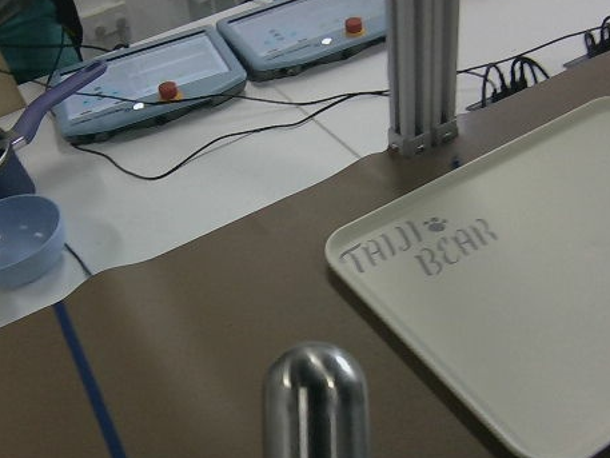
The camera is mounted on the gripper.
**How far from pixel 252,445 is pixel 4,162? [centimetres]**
about 56.2 cm

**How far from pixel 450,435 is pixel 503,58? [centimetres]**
about 71.3 cm

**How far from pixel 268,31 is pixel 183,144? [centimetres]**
about 29.3 cm

